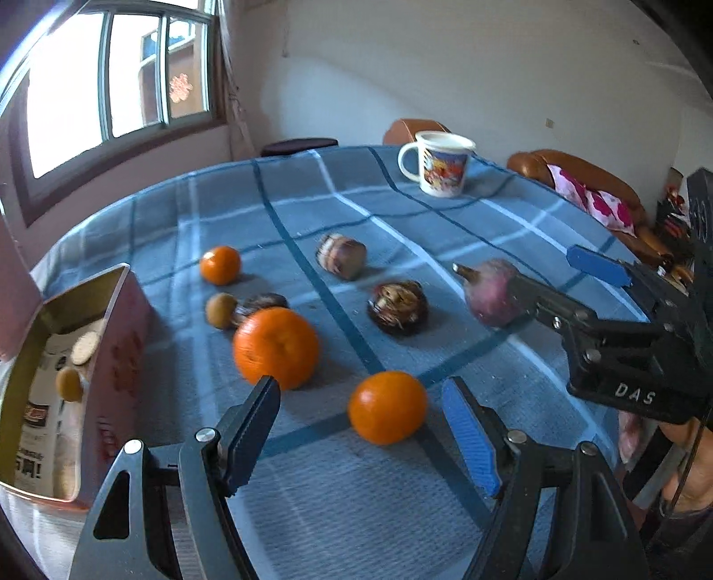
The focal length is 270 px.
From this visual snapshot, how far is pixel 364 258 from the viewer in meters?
0.233

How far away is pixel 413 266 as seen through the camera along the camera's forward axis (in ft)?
0.801

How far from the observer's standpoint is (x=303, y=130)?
208.6 centimetres

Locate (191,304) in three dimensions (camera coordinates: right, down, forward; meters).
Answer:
(-0.143, -0.002, 0.202)

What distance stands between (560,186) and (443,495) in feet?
7.975

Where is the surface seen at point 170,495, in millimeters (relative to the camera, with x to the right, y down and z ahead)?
(-100, 99, 93)

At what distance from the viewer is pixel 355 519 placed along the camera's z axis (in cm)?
9.8

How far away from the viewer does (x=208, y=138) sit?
155.9 cm

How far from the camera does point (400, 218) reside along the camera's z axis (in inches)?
12.89

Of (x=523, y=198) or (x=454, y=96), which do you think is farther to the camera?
(x=454, y=96)

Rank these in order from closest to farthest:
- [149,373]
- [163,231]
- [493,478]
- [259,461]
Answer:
[493,478]
[259,461]
[149,373]
[163,231]

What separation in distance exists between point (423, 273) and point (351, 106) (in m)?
2.424

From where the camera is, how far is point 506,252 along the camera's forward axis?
0.278 metres

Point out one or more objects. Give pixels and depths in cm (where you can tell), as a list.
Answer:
- small tan fruit (221, 309): 17.4 cm
- open pink tin box (67, 384)

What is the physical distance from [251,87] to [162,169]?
1320mm

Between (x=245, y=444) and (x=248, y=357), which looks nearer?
(x=245, y=444)

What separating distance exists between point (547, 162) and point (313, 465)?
9.031 feet

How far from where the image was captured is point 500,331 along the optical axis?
188 millimetres
